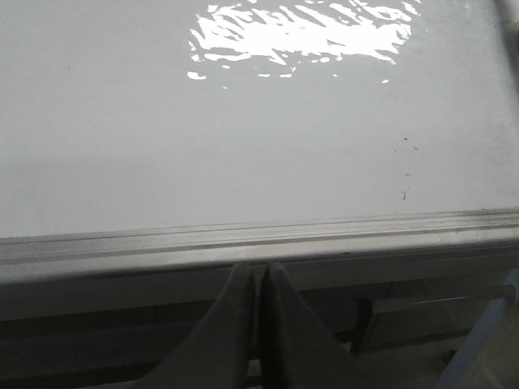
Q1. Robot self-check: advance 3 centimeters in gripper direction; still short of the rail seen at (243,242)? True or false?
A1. true

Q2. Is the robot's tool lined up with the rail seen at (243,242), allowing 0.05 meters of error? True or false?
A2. true

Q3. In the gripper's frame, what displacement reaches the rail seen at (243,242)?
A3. left by 0.7 centimeters, down by 2.6 centimeters, forward by 7.4 centimeters

